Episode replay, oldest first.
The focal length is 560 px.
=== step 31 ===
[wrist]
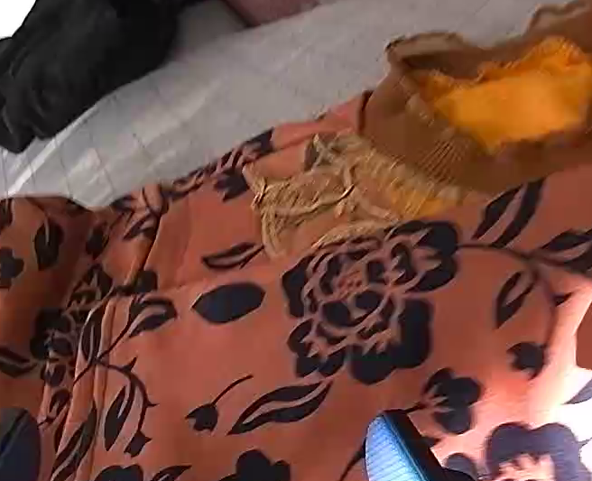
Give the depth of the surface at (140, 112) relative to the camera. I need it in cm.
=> Around 40.5 cm.
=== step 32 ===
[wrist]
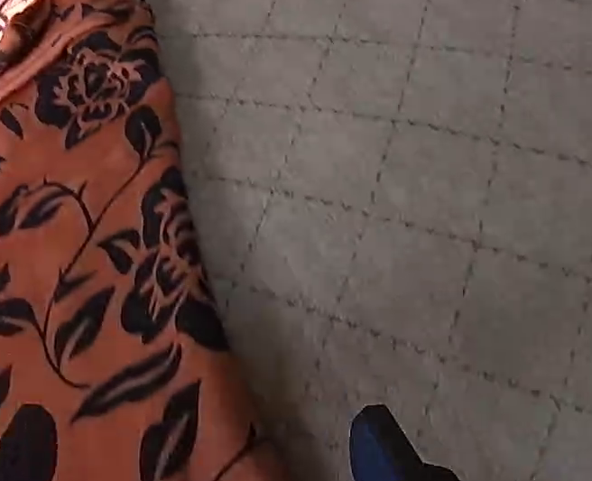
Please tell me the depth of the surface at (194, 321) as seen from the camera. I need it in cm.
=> About 16.6 cm.
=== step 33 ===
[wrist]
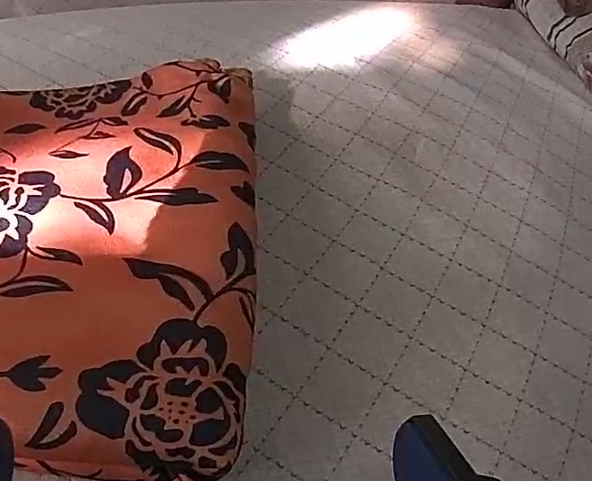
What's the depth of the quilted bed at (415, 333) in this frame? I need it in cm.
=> 30.2 cm, roughly.
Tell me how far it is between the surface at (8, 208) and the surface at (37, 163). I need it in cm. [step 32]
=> That's roughly 2.4 cm.
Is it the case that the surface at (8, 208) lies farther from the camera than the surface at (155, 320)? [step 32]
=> Yes
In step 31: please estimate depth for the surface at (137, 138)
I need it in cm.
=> About 37.4 cm.
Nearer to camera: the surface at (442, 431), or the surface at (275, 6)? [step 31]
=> The surface at (442, 431) is nearer the lens.
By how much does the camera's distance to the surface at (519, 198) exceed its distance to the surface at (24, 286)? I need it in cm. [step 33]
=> Just about 16.0 cm.
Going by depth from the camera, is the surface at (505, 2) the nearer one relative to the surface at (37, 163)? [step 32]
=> Yes
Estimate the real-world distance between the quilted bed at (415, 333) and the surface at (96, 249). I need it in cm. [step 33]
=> They're about 17.6 cm apart.
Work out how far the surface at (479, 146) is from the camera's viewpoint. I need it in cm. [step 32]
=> 15.4 cm or so.
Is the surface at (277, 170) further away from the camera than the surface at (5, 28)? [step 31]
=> No
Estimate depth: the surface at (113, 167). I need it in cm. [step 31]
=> Maybe 36.3 cm.
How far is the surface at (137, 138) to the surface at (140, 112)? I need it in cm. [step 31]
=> 4.2 cm or so.
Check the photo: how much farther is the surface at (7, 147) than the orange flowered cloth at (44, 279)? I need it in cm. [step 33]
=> 6.7 cm, approximately.
